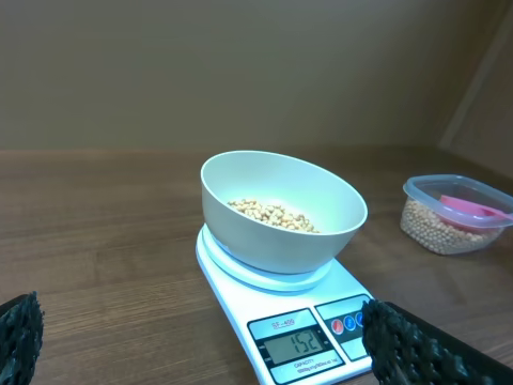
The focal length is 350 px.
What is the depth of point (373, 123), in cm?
84.4
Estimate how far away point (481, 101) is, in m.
0.875
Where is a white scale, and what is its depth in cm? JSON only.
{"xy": [292, 311], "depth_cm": 31.1}
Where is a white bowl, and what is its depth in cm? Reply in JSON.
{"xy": [268, 176], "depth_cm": 42.5}
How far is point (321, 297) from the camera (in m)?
0.332
